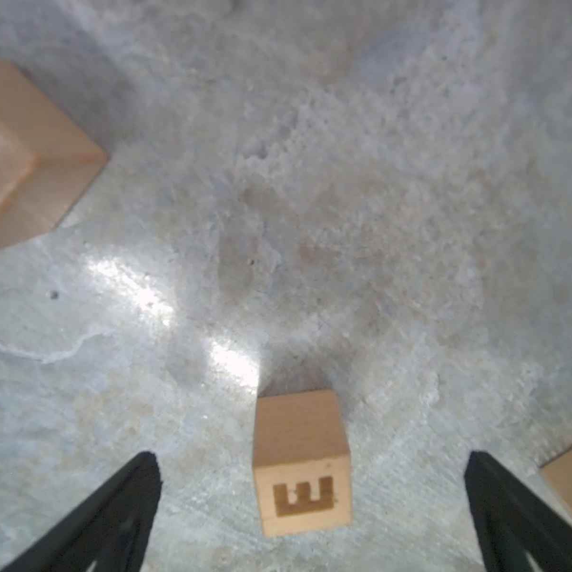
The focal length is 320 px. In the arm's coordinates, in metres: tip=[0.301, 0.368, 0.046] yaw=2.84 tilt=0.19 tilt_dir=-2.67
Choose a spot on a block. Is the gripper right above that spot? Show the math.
Block: pixel (301, 454)
Going straight down, the gripper lands at: (319, 458)
Offset right in the picture ≈ -0.005 m
Offset up in the picture ≈ 0.002 m
Picture right, in the arm's axes = (cos(yaw), sin(yaw)) = (cos(2.84), sin(2.84)) = (-0.955, 0.297)
Picture up, in the arm's axes = (-sin(yaw), cos(yaw)) = (-0.297, -0.955)
Move = offset right × picture right + offset up × picture up = -0.005 × (-0.955, 0.297) + 0.002 × (-0.297, -0.955) = (0.004, -0.003) m
New position = tip + move = (0.301, 0.368) + (0.004, -0.003) = (0.305, 0.365) m
Distance to move = √(0.004² + (-0.003)²) = 0.005 m
Lined up (within 0.02 m)? 0.005 < 0.02, so yes
